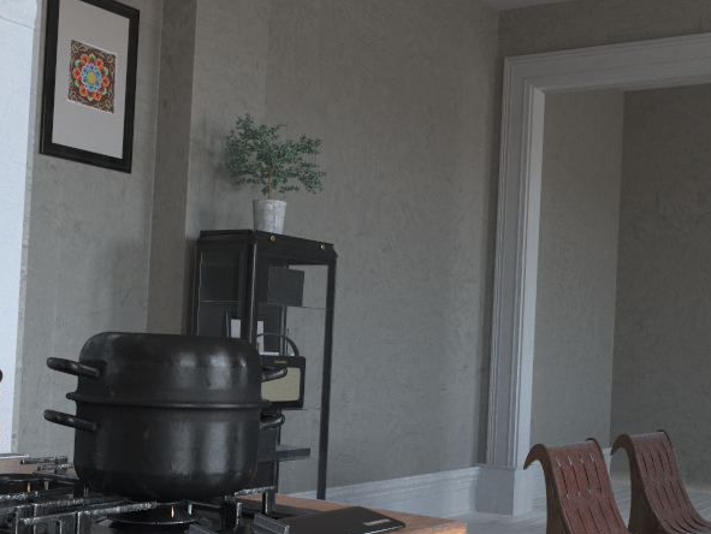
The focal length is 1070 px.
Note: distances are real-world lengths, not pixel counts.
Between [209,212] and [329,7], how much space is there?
1.60 meters

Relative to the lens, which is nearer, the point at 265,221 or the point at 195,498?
the point at 195,498

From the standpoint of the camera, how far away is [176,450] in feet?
3.02

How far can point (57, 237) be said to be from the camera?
13.5ft

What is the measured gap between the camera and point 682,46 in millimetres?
6386

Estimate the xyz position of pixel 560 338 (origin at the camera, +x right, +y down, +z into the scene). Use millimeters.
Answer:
(1548, 543, 8014)

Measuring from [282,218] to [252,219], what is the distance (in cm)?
40

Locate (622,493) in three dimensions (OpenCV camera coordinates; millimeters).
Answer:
(2047, 1737, 8041)

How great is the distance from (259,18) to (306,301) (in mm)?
1330

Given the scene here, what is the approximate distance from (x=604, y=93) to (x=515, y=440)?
3339 millimetres

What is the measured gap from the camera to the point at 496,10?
713cm

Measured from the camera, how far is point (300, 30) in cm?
538

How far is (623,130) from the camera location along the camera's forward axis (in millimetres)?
9046

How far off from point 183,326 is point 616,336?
212 inches

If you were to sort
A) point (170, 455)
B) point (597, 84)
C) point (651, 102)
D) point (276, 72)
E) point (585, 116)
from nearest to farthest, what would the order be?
point (170, 455) → point (276, 72) → point (597, 84) → point (585, 116) → point (651, 102)

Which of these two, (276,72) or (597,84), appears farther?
(597,84)

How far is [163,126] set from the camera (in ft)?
14.9

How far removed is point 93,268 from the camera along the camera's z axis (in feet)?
14.0

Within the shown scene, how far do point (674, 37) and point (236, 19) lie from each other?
9.83 feet

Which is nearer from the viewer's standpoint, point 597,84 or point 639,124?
point 597,84

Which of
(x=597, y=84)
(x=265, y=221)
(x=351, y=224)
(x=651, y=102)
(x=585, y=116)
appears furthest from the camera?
(x=651, y=102)

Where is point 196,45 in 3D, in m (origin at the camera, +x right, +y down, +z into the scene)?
(-0.65, -0.91, 4.47)

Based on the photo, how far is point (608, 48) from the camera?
262 inches
